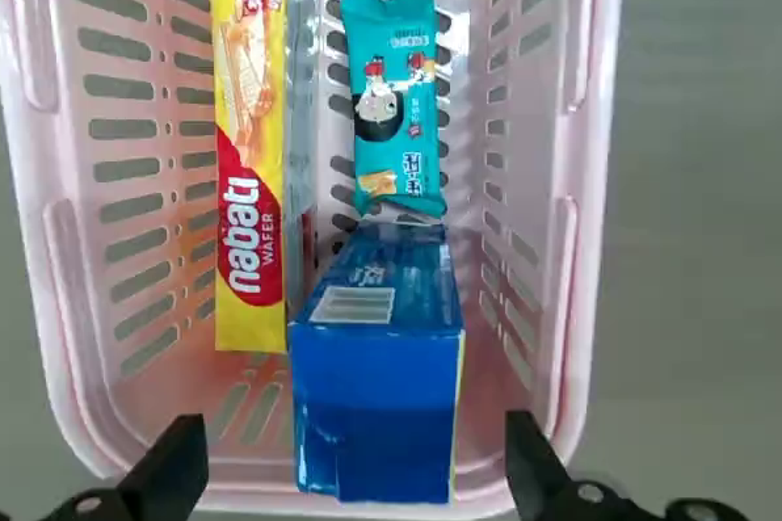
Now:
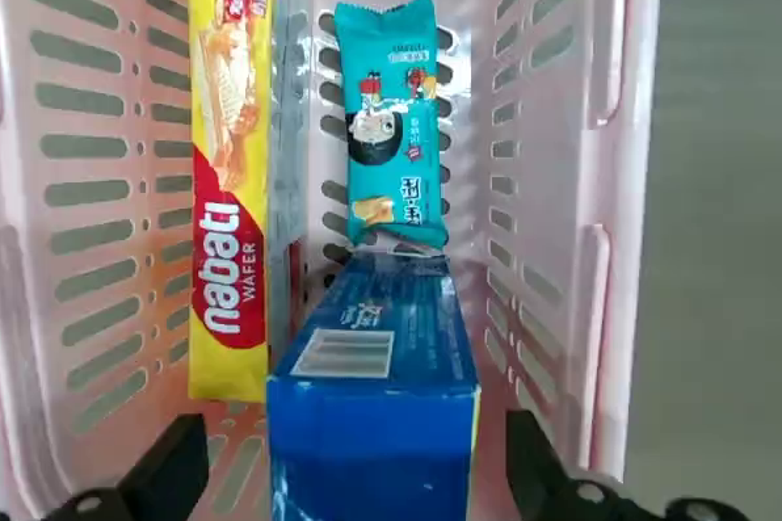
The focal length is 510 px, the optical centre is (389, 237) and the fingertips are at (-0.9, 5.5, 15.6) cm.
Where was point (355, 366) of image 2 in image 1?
[362, 315]
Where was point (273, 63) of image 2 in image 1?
[286, 49]
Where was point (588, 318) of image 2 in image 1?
[559, 278]
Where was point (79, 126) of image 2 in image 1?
[118, 111]
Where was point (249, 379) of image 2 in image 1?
[269, 333]
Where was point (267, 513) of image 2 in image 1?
[289, 438]
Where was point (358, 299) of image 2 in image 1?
[365, 262]
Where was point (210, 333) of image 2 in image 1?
[234, 293]
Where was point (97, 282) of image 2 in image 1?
[136, 248]
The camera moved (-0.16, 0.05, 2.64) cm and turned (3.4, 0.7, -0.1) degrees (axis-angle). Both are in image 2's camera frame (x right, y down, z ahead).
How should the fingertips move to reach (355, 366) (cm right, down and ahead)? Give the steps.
In image 1: (362, 315)
Lens distortion: small
With the camera's turn undone = (362, 315) rotated by (-3.4, -0.7, 0.1) degrees = (355, 346)
Parallax in y = 346 - 366 = -20 px
Pixels from centre = 346 - 237 = 109 px
Depth = (focal length · move down - pixels from centre · move ahead) / parallax = (510 · 0.05 - 109 · 2.64) / (-20) = (25.5 - 287.76) / (-20) = -262.26 / (-20) = 13.1 cm
Right of the camera = (x - centre x) · depth / focal length = (355 - 389) · 13.1 / 510 = -0.9 cm
Down from the camera = (y - centre y) · depth / focal length = (366 - 237) · 13.1 / 510 = 3.3 cm
Offset = (right, down, depth) - fingertips = (-0.9, 3.3, 13.1) - (-0.9, 5.5, 15.6) = (0.0, -2.2, -2.5) cm
Between the fingers? no
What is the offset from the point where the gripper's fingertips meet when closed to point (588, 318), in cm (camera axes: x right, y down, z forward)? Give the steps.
In image 1: (559, 278)
Lens distortion: small
With the camera's turn undone = (559, 278) rotated by (-3.4, -0.7, 0.1) degrees = (553, 309)
Parallax in x = 553 - 588 = -35 px
Pixels from centre = 553 - 389 = 164 px
Depth = (focal length · move right - pixels from centre · move ahead) / parallax = (510 · (-0.16) - 164 · 2.64) / (-35) = (-81.6 - 432.96) / (-35) = -514.56 / (-35) = 14.7 cm
Right of the camera = (x - centre x) · depth / focal length = (588 - 389) · 14.7 / 510 = 5.7 cm
Down from the camera = (y - centre y) · depth / focal length = (318 - 237) · 14.7 / 510 = 2.3 cm
Offset = (right, down, depth) - fingertips = (5.7, 2.3, 14.7) - (-0.9, 5.5, 15.6) = (6.6, -3.2, -0.9) cm
Between the fingers? no
